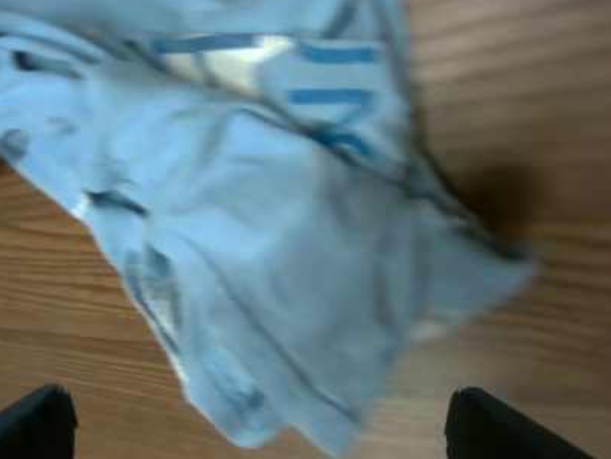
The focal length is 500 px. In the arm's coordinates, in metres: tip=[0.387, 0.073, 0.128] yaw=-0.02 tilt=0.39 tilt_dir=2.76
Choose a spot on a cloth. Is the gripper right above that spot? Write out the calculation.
Cloth: pixel (180, 87)
Going straight down, the gripper lands at: (344, 275)
Error right in the image ≈ -0.068 m
Error up in the image ≈ 0.059 m
Image right, in the arm's axes = (cos(yaw), sin(yaw)) = (cos(-0.02), sin(-0.02)) = (1.000, -0.020)
Image up, in the arm's axes = (-sin(yaw), cos(yaw)) = (0.020, 1.000)
Move = error right × image right + error up × image up = -0.068 × (1.000, -0.020) + 0.059 × (0.020, 1.000) = (-0.067, 0.060) m
New position = tip + move = (0.387, 0.073) + (-0.067, 0.060) = (0.320, 0.133) m
Distance to move = √((-0.067)² + 0.060²) = 0.090 m
Lined up (within 0.02 m)? 0.090 ≥ 0.02, so no
